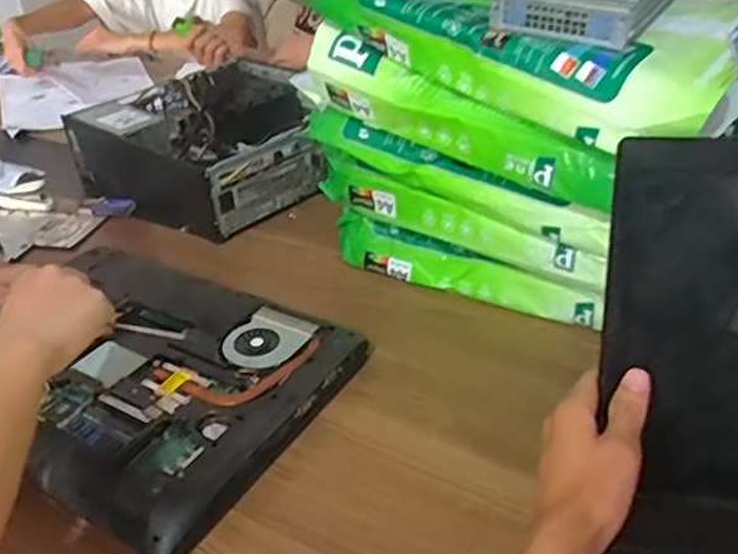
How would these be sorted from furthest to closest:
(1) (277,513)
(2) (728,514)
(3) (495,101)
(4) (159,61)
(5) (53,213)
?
1. (4) (159,61)
2. (5) (53,213)
3. (3) (495,101)
4. (1) (277,513)
5. (2) (728,514)

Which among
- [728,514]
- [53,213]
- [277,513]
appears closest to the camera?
[728,514]

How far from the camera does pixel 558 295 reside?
66.9 cm

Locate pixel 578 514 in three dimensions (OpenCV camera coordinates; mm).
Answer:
(127, 144, 433)

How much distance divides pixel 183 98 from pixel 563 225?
0.788m

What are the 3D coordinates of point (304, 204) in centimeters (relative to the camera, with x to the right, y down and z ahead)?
(-8.8, -9.8, 93.8)

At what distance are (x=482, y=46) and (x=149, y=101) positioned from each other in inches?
30.47

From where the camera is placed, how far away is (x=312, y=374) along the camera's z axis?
593 millimetres

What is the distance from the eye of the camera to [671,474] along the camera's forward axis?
0.474 metres

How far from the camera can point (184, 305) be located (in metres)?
0.692

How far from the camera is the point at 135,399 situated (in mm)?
585

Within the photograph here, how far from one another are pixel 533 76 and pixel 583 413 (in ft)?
0.832

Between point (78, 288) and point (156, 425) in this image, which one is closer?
point (78, 288)

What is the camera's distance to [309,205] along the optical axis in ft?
3.049

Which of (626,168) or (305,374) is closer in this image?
(626,168)

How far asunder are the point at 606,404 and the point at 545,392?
0.149m

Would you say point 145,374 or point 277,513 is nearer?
point 277,513

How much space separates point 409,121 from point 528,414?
280 millimetres

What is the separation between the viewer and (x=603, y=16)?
1.697ft

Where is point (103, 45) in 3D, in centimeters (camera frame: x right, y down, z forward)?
(-56.6, -49.3, 145.0)

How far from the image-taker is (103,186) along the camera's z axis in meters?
1.052

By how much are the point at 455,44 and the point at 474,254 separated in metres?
0.215

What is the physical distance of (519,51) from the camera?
0.546 m
